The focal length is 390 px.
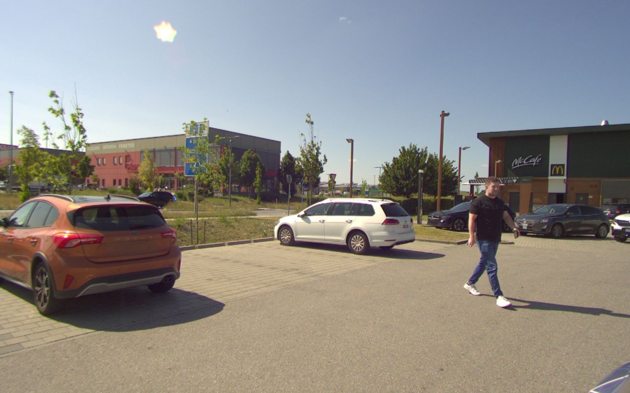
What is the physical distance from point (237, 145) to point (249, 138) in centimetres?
395

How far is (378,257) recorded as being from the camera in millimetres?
10016

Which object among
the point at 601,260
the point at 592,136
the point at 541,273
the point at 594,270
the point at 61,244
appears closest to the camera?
the point at 61,244

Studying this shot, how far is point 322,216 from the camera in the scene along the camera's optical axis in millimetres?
11455

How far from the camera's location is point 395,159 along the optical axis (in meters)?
38.7

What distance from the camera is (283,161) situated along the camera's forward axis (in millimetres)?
73023

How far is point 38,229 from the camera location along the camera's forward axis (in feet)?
16.7

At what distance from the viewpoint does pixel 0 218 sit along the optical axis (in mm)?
5872

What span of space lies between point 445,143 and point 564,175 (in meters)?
30.3

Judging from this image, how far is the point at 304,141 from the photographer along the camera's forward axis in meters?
23.4

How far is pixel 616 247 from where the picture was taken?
44.2 ft

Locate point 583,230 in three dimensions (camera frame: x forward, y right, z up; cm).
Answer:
(1750, 1143, -139)

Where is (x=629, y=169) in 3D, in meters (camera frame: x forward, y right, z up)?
(42.92, 32.58, 2.75)

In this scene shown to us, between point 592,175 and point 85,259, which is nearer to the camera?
point 85,259

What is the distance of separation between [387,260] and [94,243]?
6.66 m

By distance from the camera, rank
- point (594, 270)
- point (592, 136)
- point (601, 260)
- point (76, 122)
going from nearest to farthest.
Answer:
point (594, 270), point (601, 260), point (76, 122), point (592, 136)

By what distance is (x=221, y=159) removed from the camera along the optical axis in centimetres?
5740

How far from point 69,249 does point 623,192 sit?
5117 centimetres

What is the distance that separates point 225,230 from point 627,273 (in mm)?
16502

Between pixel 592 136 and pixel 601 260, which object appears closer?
pixel 601 260

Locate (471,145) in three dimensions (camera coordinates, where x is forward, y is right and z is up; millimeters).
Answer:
(33673, 13026, 4110)

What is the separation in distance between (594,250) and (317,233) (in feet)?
28.3

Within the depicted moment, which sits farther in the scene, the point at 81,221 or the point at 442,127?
the point at 442,127
